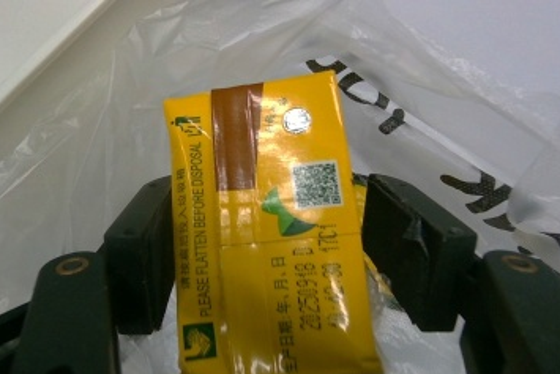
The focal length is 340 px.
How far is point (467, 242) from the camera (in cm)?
6.9
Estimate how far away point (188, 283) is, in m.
0.070
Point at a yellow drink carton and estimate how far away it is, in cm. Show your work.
Pixel: (268, 237)
Opposite edges: (173, 242), (362, 222)
Apparent span = √((362 - 173)² + (242 - 222)²) = 190 px
Physical span ≈ 3.8 cm
Distance from the camera = focal length · physical span / apparent span = 340 · 3.8 / 190 = 6.8 cm
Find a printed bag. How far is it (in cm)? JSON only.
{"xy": [62, 142], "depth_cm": 12.6}
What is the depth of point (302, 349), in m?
0.065
